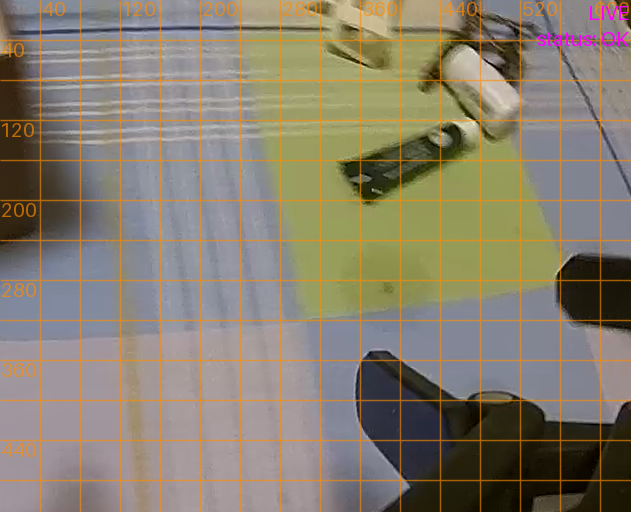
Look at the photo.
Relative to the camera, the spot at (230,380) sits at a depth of 284 mm.
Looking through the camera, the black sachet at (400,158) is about 351 mm away.
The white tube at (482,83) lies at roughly 375 mm from the camera.
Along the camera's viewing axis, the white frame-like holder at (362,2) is 373 mm out.
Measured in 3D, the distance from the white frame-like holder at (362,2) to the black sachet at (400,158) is 94 mm.
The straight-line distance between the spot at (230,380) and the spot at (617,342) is 206 mm.
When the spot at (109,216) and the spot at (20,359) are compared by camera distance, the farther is the spot at (109,216).
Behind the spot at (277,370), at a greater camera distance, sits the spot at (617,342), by 58 mm.
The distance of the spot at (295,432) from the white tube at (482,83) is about 214 mm.
